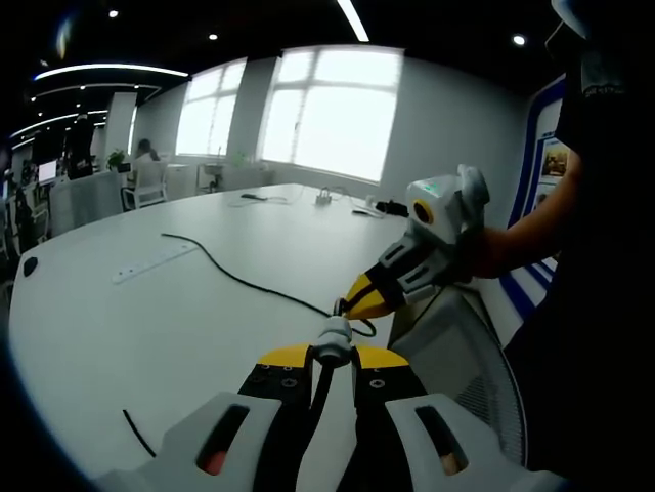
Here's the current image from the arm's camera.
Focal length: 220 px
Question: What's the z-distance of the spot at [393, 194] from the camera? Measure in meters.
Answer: Close to 2.426 m.

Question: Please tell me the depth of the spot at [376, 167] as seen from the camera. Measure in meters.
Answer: Roughly 2.470 m from the viewpoint.

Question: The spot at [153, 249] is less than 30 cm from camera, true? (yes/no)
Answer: No.

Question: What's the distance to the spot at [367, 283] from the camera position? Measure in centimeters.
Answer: Maybe 24.4 cm.

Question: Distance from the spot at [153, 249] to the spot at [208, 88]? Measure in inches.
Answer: The distance is about 178.4 in.

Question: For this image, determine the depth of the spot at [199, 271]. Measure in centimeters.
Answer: 47.5 cm.

